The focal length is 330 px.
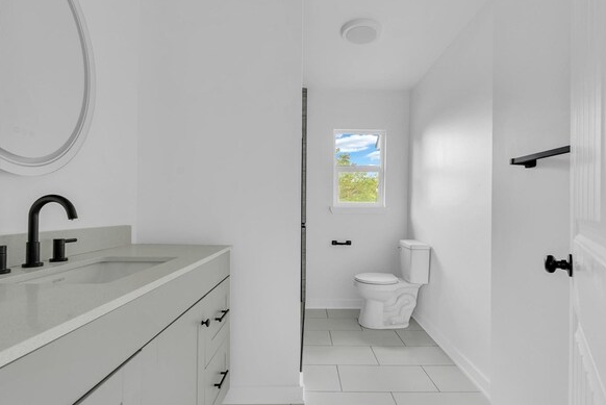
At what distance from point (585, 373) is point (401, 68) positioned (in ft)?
10.1

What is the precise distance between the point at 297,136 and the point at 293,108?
16 cm

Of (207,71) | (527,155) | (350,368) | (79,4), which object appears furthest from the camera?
(350,368)

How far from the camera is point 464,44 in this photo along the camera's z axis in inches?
95.5

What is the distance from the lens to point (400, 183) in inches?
147

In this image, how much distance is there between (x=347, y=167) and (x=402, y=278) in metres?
1.38

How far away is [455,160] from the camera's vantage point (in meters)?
2.53

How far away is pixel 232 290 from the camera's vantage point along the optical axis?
1.91 meters

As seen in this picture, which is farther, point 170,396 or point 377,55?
point 377,55

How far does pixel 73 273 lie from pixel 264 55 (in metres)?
1.45

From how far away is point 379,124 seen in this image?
3740 mm

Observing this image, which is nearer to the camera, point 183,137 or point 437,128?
point 183,137

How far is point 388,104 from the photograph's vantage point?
373 centimetres

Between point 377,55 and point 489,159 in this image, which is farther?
point 377,55

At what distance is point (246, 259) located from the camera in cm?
192

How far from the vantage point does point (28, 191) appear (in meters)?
1.25

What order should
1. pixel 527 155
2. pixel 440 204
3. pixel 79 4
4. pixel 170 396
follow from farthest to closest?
pixel 440 204
pixel 79 4
pixel 527 155
pixel 170 396

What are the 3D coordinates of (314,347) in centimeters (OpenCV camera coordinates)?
(10, 118, 267)

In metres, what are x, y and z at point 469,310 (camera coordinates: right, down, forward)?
(1.17, 0.76, 2.27)

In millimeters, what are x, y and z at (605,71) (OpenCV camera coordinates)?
(392, -170, 418)

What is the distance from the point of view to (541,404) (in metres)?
1.19

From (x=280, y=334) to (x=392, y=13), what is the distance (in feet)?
7.51

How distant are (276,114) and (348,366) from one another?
180cm
